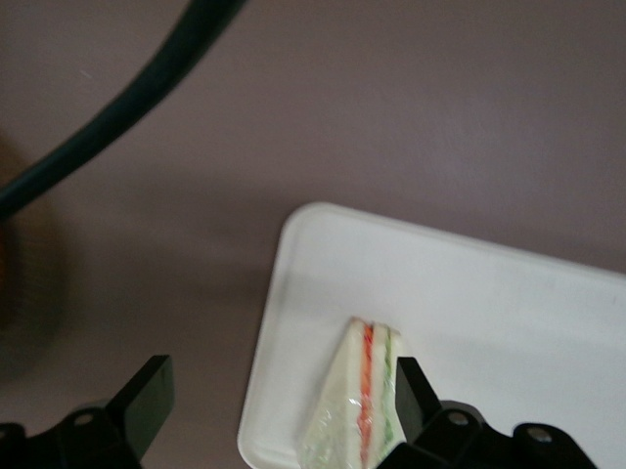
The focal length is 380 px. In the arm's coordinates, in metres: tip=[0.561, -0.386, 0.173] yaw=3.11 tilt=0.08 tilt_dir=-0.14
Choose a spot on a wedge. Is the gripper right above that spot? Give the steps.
Wedge: at (360, 405)
Where the gripper would land: (315, 269)
Gap right in the picture: about 0.040 m
Gap up in the picture: about -0.117 m
Picture right, in the arm's axes = (cos(yaw), sin(yaw)) = (cos(3.11), sin(3.11)) = (-1.000, 0.032)
Picture up, in the arm's axes = (-sin(yaw), cos(yaw)) = (-0.032, -1.000)
Move = gap right * picture right + gap up * picture up = 0.040 * (-1.000, 0.032) + (-0.117) * (-0.032, -1.000) = (-0.036, 0.118) m
Goal = tip + move = (0.561, -0.386) + (-0.036, 0.118) = (0.525, -0.268) m
Distance to move = sqrt((-0.036)^2 + 0.118^2) = 0.123 m
Lined up (within 0.02 m)? 0.123 >= 0.02, so no
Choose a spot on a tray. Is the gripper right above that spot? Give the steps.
Tray: at (469, 293)
Where the gripper would land: (315, 269)
Gap right in the picture: about 0.133 m
Gap up in the picture: about -0.020 m
Picture right, in the arm's axes = (cos(yaw), sin(yaw)) = (cos(3.11), sin(3.11)) = (-1.000, 0.032)
Picture up, in the arm's axes = (-sin(yaw), cos(yaw)) = (-0.032, -1.000)
Move = gap right * picture right + gap up * picture up = 0.133 * (-1.000, 0.032) + (-0.020) * (-0.032, -1.000) = (-0.132, 0.024) m
Goal = tip + move = (0.561, -0.386) + (-0.132, 0.024) = (0.429, -0.362) m
Distance to move = sqrt((-0.132)^2 + 0.024^2) = 0.134 m
Lined up (within 0.02 m)? 0.134 >= 0.02, so no
